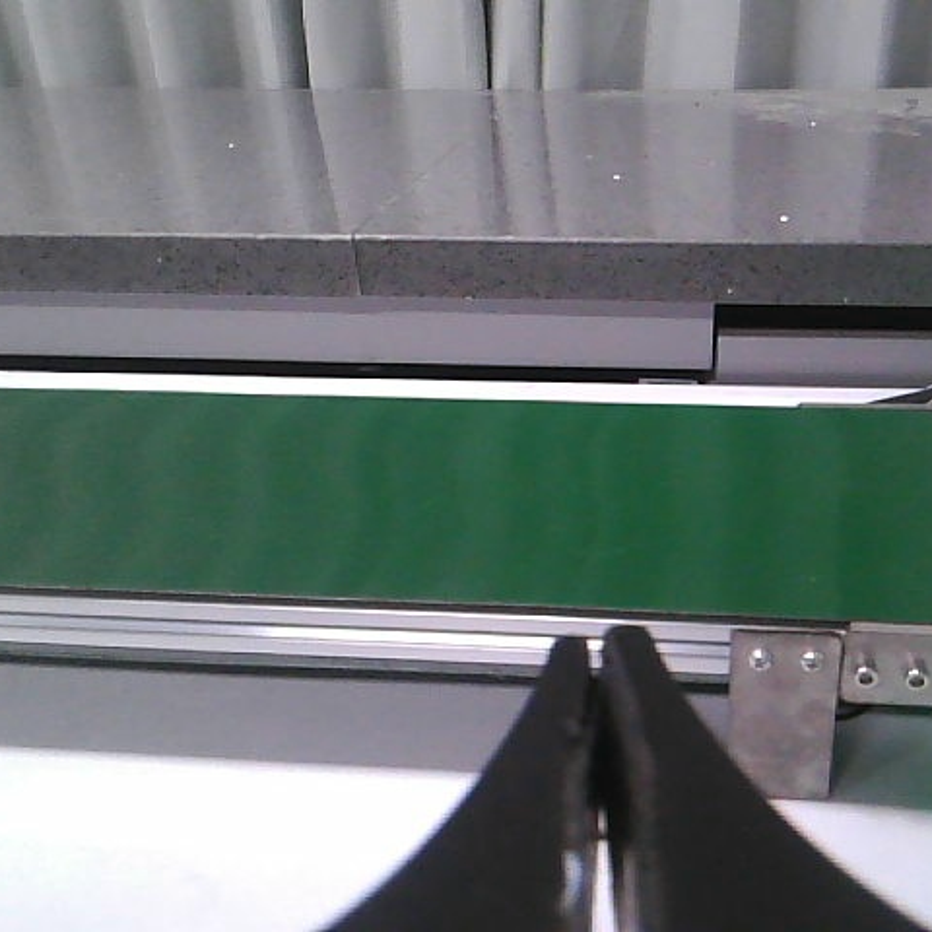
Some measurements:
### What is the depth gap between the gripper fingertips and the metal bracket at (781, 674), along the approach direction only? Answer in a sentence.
Measured along the approach axis, the fingertips are short of the metal bracket at (781, 674) by 15.6 cm.

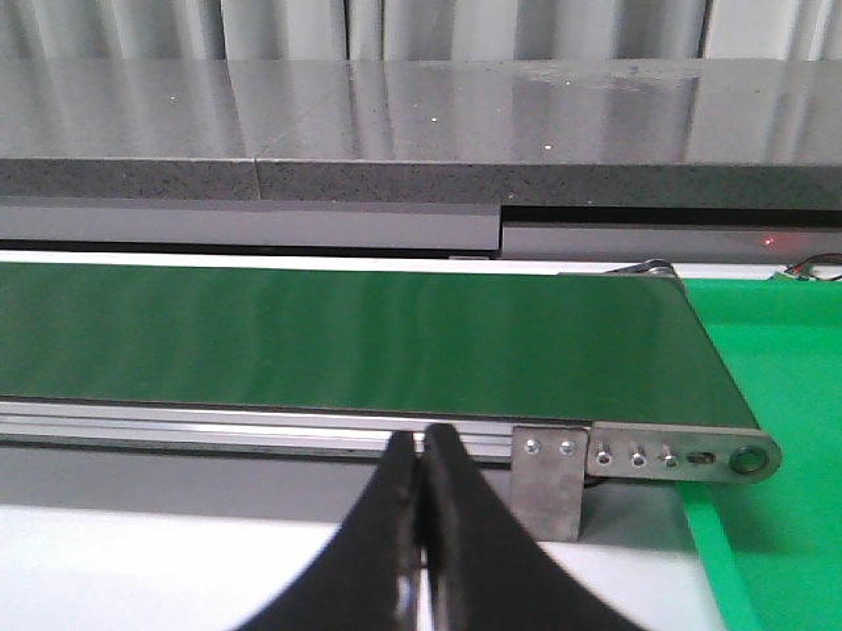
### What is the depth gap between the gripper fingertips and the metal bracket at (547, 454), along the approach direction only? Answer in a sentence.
Measured along the approach axis, the fingertips are short of the metal bracket at (547, 454) by 15.5 cm.

